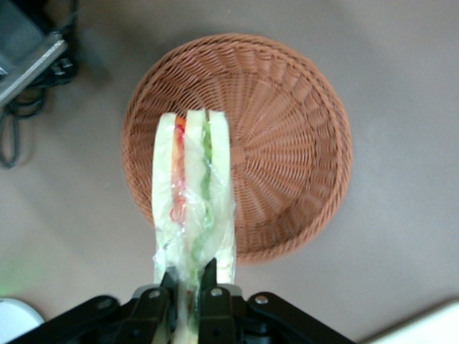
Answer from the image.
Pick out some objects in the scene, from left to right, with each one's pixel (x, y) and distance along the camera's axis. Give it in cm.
1. black electronic device: [41, 54]; 33.3 cm
2. brown wicker basket: [291, 155]; 37.1 cm

